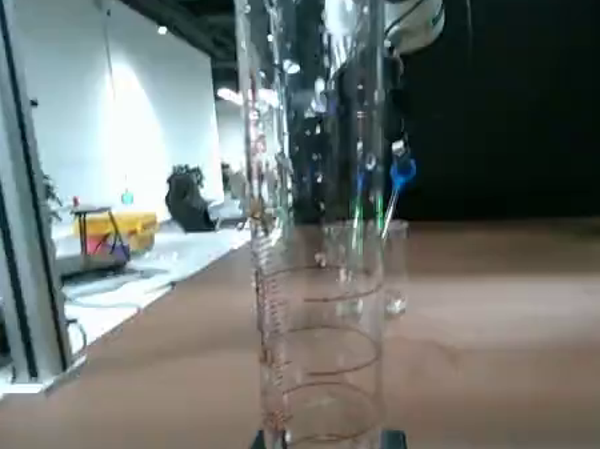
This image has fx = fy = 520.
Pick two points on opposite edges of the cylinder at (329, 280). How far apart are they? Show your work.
True size ≈ 3.0 cm
Edge pixels: (255, 281), (382, 280)
Size in the image = √((382 - 255)² + (281 - 280)²) = 127 px
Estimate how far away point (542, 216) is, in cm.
167.5
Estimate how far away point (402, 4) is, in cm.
72.0
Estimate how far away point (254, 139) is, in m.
0.113
